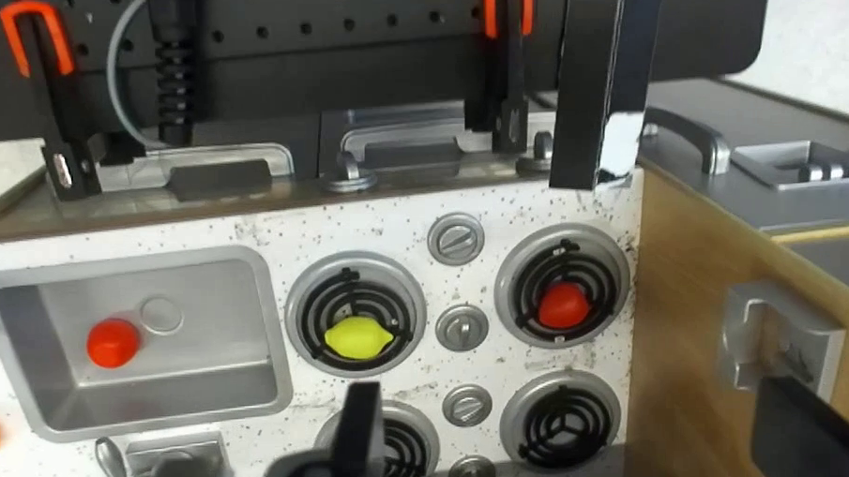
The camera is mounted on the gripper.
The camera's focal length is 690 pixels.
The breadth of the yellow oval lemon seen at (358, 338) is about 0.05 metres.
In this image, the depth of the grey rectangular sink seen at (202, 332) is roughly 0.72 metres.
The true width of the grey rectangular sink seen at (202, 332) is 0.25 metres.
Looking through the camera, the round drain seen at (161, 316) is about 0.71 metres away.
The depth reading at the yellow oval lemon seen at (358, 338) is 0.63 metres.
